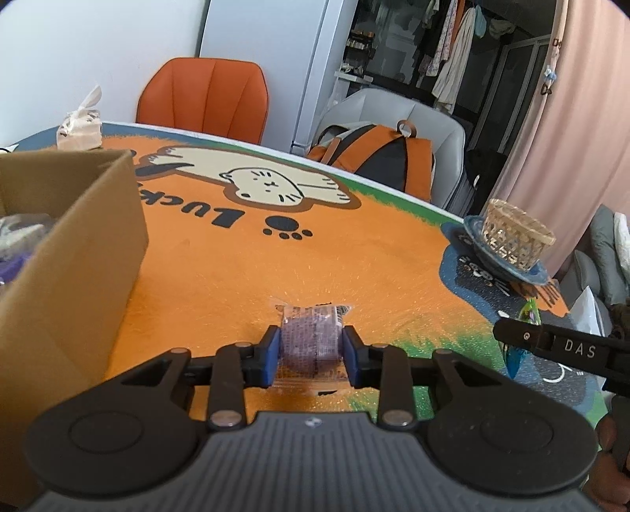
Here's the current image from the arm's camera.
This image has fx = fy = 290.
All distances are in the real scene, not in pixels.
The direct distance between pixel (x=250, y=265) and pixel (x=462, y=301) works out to 8.6 inches.
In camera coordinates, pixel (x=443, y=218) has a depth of 17.7 inches.
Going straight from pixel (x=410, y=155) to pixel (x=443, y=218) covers 13.4 inches.
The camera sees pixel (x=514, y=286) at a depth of 13.5 inches.
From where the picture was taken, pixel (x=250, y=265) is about 9.9 inches away.
